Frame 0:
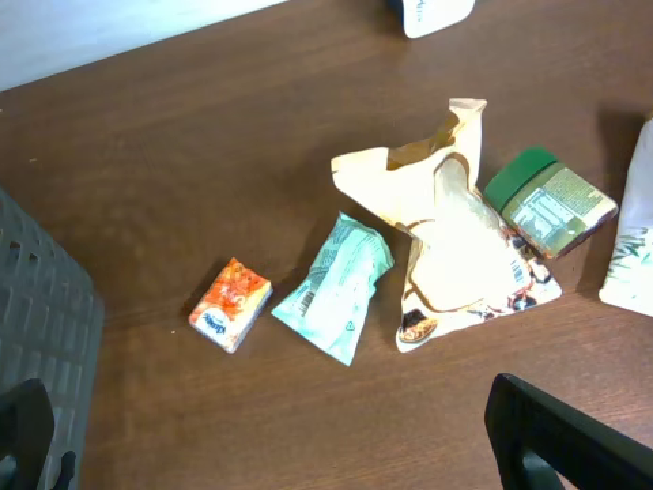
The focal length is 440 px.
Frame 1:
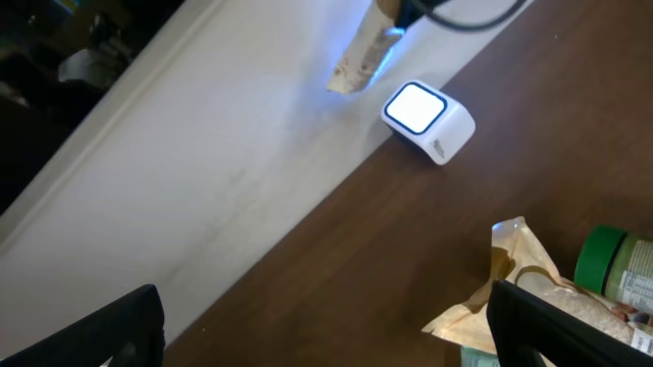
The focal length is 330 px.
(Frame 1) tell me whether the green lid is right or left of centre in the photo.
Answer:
right
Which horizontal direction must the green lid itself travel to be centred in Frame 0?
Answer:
left
